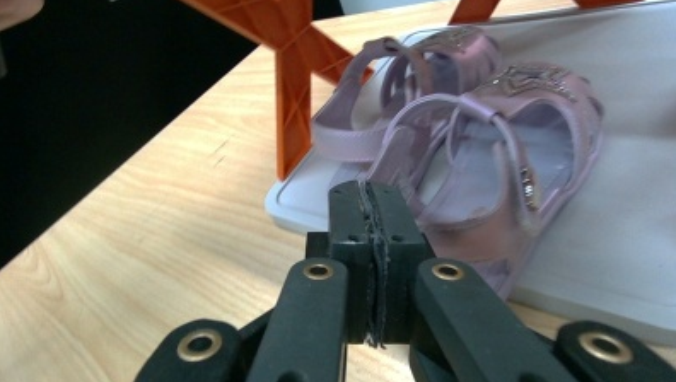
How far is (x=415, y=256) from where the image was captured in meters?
0.08

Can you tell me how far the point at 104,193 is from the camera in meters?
0.41

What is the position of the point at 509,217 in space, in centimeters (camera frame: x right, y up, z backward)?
(6.0, -0.9, -13.2)

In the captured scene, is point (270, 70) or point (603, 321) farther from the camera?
point (270, 70)

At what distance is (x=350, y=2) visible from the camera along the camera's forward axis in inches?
56.38

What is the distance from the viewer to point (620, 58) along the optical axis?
0.774ft

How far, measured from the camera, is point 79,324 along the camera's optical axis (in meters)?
0.27

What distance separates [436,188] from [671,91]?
13.5cm

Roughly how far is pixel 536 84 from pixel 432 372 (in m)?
0.16

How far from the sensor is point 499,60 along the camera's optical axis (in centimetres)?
24.2

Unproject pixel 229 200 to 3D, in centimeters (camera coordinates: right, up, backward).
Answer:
(-8.9, -0.8, -30.4)

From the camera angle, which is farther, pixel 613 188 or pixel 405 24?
pixel 405 24

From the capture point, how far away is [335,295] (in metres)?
0.06

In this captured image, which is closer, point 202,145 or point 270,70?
point 202,145

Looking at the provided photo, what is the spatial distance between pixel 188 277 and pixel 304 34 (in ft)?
0.63

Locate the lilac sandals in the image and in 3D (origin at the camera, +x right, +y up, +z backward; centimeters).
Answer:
[472, 154], at (8.0, 2.2, -22.3)

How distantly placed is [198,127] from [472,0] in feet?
1.04

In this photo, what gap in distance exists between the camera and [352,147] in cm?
18.7
